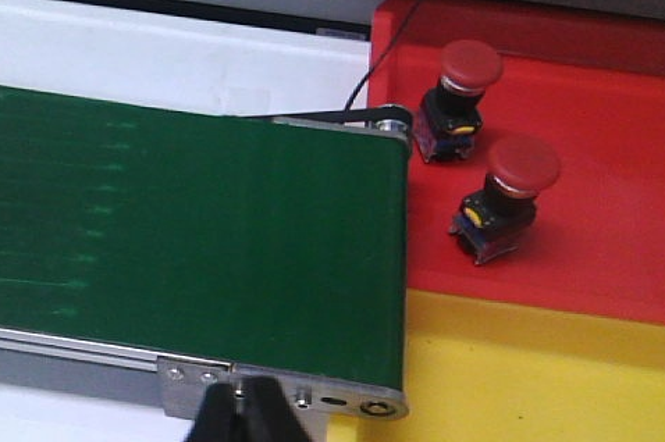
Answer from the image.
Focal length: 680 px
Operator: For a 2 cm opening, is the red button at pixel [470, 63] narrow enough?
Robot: No.
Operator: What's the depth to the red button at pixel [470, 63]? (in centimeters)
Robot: Roughly 41.0 cm.
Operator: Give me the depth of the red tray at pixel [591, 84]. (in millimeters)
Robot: Roughly 515 mm.
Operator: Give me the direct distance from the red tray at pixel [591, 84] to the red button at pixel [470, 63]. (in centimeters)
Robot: Roughly 16.4 cm.
